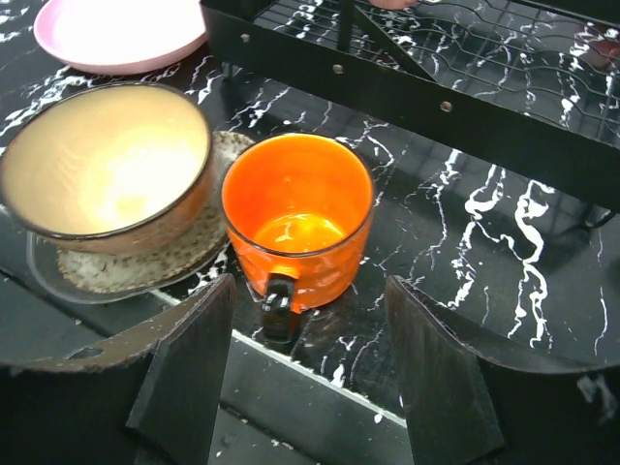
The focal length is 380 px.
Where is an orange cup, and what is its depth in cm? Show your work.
Position in the image: (297, 193)
Opposite edges: (275, 137), (333, 299)
Apparent size = √((333 − 275)² + (299 − 137)²) = 172 px
Physical size ≈ 11.1 cm
Distance from the camera = focal length × physical size ÷ apparent size = 380 × 11.1 ÷ 172 = 24.5 cm
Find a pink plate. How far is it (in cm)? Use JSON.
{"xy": [98, 36], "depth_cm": 43.7}
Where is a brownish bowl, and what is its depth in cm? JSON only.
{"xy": [108, 173], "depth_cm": 28.7}
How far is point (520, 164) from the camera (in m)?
0.289
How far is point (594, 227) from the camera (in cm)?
29.8
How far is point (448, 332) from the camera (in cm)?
8.8
